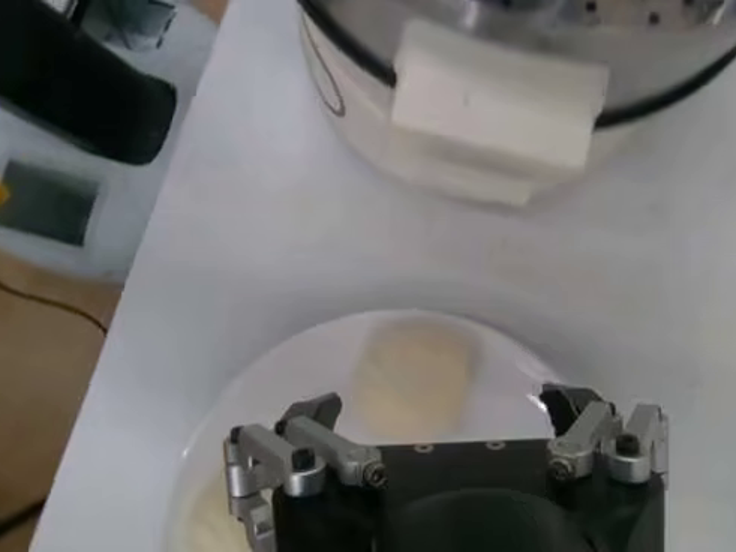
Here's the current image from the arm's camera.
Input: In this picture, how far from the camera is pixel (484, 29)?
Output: About 18.9 centimetres.
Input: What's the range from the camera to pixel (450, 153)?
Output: About 21.0 centimetres.
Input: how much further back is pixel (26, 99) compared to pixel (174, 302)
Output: About 40.6 centimetres.
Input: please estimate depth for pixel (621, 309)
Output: About 37.9 centimetres.
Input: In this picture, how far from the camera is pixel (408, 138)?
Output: About 21.1 centimetres.
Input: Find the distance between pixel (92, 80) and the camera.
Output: About 83.7 centimetres.
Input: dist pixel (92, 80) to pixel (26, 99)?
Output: About 10.0 centimetres.
